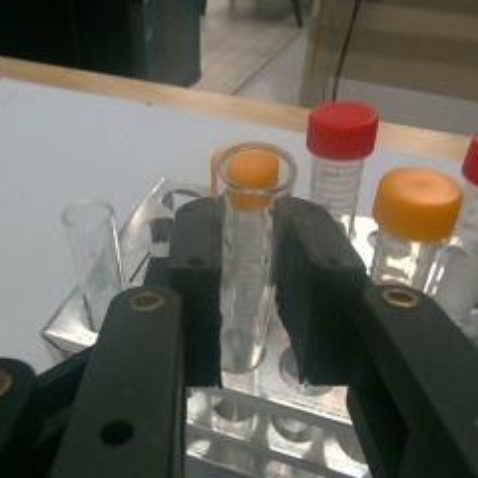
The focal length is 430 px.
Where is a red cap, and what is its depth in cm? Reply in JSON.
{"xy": [341, 120], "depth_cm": 12.8}
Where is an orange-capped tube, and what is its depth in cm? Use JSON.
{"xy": [417, 194], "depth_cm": 10.8}
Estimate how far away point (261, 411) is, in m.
0.133
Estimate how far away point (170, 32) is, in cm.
175.8
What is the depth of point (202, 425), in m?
0.144
